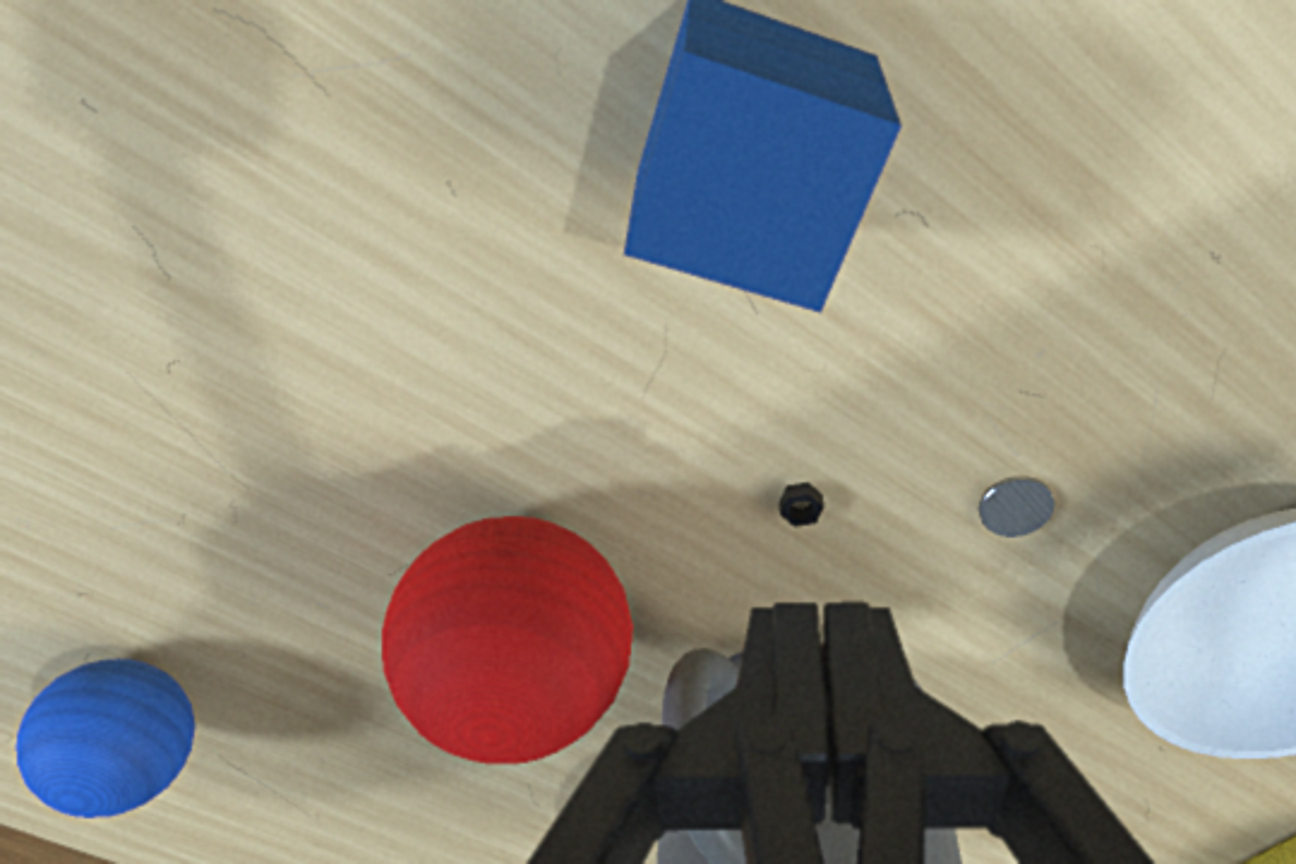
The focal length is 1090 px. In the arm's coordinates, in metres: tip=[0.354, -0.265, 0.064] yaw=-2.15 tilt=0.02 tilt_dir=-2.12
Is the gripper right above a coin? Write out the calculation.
Coin: at (1016, 507)
Going straight down, the gripper lands at: (788, 297)
Gap right in the picture ≈ 0.057 m
Gap up in the picture ≈ -0.058 m
Picture right, in the arm's axes = (cos(yaw), sin(yaw)) = (cos(-2.15), sin(-2.15)) = (-0.547, -0.837)
Picture up, in the arm's axes = (-sin(yaw), cos(yaw)) = (0.837, -0.547)
Move = gap right × picture right + gap up × picture up = 0.057 × (-0.547, -0.837) + (-0.058) × (0.837, -0.547) = (-0.080, -0.016) m
New position = tip + move = (0.354, -0.265) + (-0.080, -0.016) = (0.274, -0.281) m
Distance to move = √((-0.080)² + (-0.016)²) = 0.082 m
Lined up (within 0.02 m)? 0.082 ≥ 0.02, so no
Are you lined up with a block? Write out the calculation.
Block: at (759, 154)
Going straight down, the gripper lands at: (788, 297)
Gap right in the picture ≈ -0.007 m
Gap up in the picture ≈ 0.047 m
Picture right, in the arm's axes = (cos(yaw), sin(yaw)) = (cos(-2.15), sin(-2.15)) = (-0.547, -0.837)
Picture up, in the arm's axes = (-sin(yaw), cos(yaw)) = (0.837, -0.547)
Move = gap right × picture right + gap up × picture up = -0.007 × (-0.547, -0.837) + 0.047 × (0.837, -0.547) = (0.043, -0.020) m
New position = tip + move = (0.354, -0.265) + (0.043, -0.020) = (0.397, -0.285) m
Distance to move = √(0.043² + (-0.020)²) = 0.047 m
Lined up (within 0.02 m)? 0.047 ≥ 0.02, so no
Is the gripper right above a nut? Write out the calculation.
Nut: at (800, 512)
Going straight down, the gripper lands at: (788, 297)
Gap right in the picture ≈ 0.004 m
Gap up in the picture ≈ -0.059 m
Picture right, in the arm's axes = (cos(yaw), sin(yaw)) = (cos(-2.15), sin(-2.15)) = (-0.547, -0.837)
Picture up, in the arm's axes = (-sin(yaw), cos(yaw)) = (0.837, -0.547)
Move = gap right × picture right + gap up × picture up = 0.004 × (-0.547, -0.837) + (-0.059) × (0.837, -0.547) = (-0.052, 0.029) m
New position = tip + move = (0.354, -0.265) + (-0.052, 0.029) = (0.302, -0.236) m
Distance to move = √((-0.052)² + 0.029²) = 0.060 m
Lined up (within 0.02 m)? 0.060 ≥ 0.02, so no
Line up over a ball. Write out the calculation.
Ball: at (507, 639)
Going straight down, the gripper lands at: (788, 297)
Gap right in the picture ≈ -0.060 m
Gap up in the picture ≈ -0.053 m
Picture right, in the arm's axes = (cos(yaw), sin(yaw)) = (cos(-2.15), sin(-2.15)) = (-0.547, -0.837)
Picture up, in the arm's axes = (-sin(yaw), cos(yaw)) = (0.837, -0.547)
Move = gap right × picture right + gap up × picture up = -0.060 × (-0.547, -0.837) + (-0.053) × (0.837, -0.547) = (-0.012, 0.079) m
New position = tip + move = (0.354, -0.265) + (-0.012, 0.079) = (0.342, -0.186) m
Distance to move = √((-0.012)² + 0.079²) = 0.080 m
Lined up before the move (within 0.02 m)? 0.080 ≥ 0.02, so no
